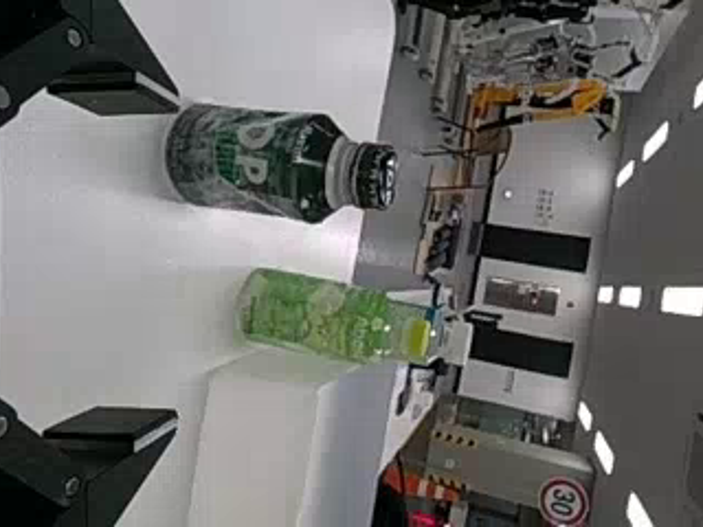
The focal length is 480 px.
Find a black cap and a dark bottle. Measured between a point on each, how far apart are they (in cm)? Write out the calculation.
Black cap: pixel (374, 165), depth ≈ 26.2 cm
Dark bottle: pixel (273, 163), depth ≈ 25.4 cm
Gap across the image ≈ 5.4 cm
Depth gap = 26.2 - 25.4 = 0.8 cm
Total distance = √(gap across the image² + depth gap²) = √(5.4² + 0.8²) = 5.5 cm
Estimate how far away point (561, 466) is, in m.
7.345
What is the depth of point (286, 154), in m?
0.252
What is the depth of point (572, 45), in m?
3.622
